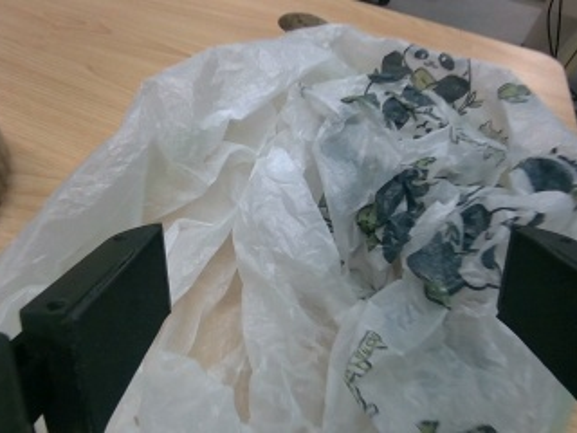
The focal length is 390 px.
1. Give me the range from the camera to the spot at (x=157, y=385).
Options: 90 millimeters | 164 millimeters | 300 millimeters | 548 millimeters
164 millimeters
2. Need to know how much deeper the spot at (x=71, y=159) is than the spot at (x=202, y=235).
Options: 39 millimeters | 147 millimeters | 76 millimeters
39 millimeters
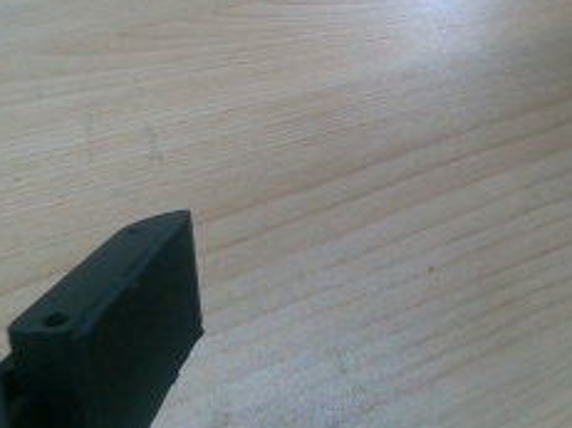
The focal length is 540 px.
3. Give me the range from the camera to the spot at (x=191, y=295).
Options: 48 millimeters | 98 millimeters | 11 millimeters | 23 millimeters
98 millimeters
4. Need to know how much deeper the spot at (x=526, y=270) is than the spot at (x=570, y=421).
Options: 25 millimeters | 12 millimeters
25 millimeters
